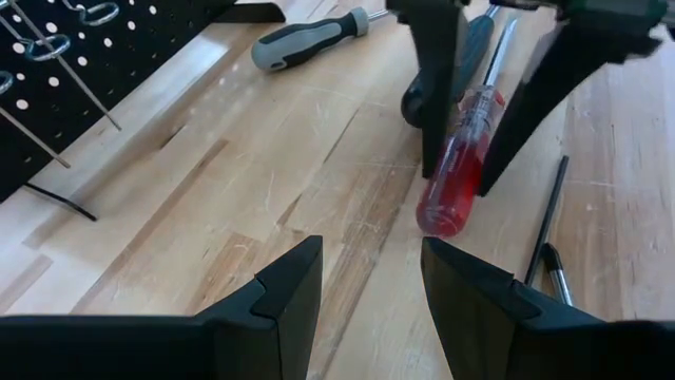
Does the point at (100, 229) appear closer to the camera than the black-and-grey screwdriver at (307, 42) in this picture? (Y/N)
Y
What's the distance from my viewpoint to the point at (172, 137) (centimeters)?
27.3
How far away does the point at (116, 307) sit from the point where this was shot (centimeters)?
18.4
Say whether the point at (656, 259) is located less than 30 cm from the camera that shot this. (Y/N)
Y
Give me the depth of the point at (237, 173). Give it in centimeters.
22.9
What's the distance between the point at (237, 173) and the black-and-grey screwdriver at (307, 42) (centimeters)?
13.1
